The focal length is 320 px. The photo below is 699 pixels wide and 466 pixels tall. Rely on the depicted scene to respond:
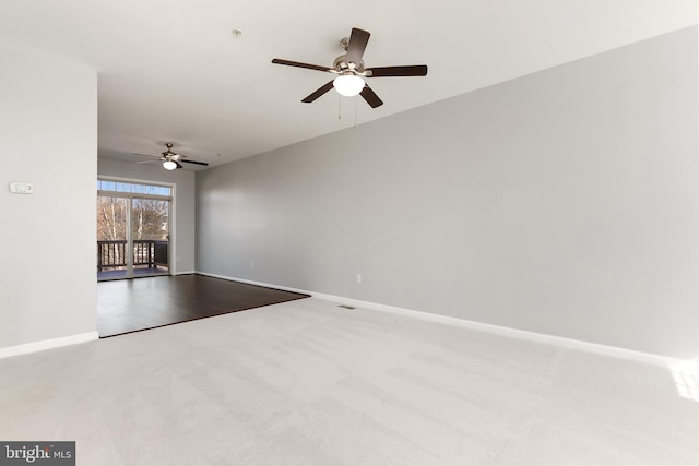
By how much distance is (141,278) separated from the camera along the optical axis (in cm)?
740

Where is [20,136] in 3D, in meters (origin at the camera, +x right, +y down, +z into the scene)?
(-2.98, -0.87, 2.89)

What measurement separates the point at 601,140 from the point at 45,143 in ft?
17.1

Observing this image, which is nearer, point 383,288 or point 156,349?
point 156,349

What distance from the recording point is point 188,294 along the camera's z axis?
559 centimetres

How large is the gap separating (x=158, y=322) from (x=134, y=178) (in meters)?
5.08

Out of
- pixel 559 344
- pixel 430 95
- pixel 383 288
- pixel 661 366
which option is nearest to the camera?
pixel 661 366

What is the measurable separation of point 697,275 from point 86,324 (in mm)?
5537

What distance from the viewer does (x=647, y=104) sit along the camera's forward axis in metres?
2.78

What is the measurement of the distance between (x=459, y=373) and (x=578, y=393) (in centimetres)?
78

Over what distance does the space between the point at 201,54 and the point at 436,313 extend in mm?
3802

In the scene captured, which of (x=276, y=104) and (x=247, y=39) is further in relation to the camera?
(x=276, y=104)

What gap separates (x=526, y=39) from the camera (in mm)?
2752

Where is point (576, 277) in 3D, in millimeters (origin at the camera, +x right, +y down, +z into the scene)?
(2184, 431, 3074)

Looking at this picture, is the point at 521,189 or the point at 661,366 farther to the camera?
the point at 521,189

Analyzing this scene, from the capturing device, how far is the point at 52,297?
9.97 feet

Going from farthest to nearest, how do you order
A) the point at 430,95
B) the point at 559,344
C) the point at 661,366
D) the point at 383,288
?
the point at 383,288
the point at 430,95
the point at 559,344
the point at 661,366

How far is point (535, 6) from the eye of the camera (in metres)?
2.34

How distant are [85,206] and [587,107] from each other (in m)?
5.02

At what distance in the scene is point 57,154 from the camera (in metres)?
3.07

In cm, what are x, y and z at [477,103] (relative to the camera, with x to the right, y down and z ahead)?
(149, -151, 370)

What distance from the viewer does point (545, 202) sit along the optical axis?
10.7 feet

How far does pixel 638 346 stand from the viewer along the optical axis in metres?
2.79
